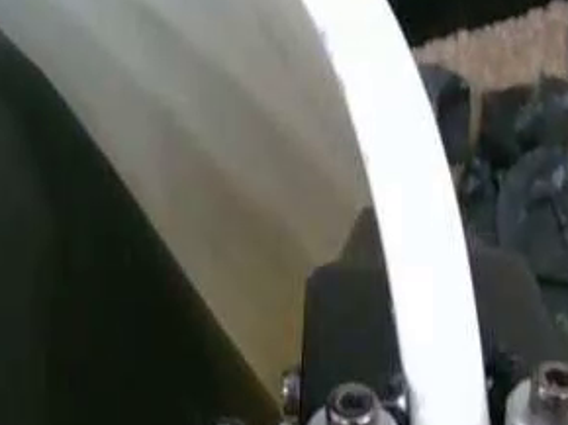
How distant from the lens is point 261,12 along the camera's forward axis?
0.152 meters

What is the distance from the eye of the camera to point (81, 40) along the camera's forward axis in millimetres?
203

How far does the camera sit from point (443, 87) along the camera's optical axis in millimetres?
427

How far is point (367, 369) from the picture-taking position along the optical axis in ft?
0.325

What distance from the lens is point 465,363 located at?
9.4 centimetres

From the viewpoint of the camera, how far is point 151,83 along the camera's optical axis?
0.204 meters

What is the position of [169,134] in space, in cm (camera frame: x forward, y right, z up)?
(21.3, -3.7, 1.9)

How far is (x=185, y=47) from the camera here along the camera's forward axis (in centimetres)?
18.7

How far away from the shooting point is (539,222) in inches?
14.16

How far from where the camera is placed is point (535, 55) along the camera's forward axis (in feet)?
1.341
